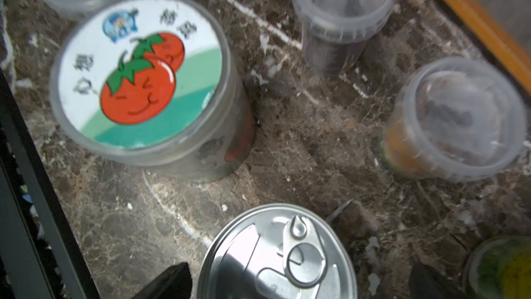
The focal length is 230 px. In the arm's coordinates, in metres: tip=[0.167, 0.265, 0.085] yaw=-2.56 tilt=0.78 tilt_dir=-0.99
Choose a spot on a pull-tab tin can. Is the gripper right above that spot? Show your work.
Pull-tab tin can: at (278, 279)
Going straight down, the gripper lands at: (298, 268)
Gap right in the picture ≈ -0.010 m
Gap up in the picture ≈ -0.004 m
Picture right, in the arm's axes = (cos(yaw), sin(yaw)) = (cos(-2.56), sin(-2.56)) = (-0.836, -0.549)
Picture up, in the arm's axes = (-sin(yaw), cos(yaw)) = (0.549, -0.836)
Move = gap right * picture right + gap up * picture up = -0.010 * (-0.836, -0.549) + (-0.004) * (0.549, -0.836) = (0.006, 0.009) m
Goal = tip + move = (0.167, 0.265) + (0.006, 0.009) = (0.173, 0.274) m
Length of the move = sqrt(0.006^2 + 0.009^2) = 0.011 m
Lined up (within 0.02 m)? 0.011 < 0.02, so yes
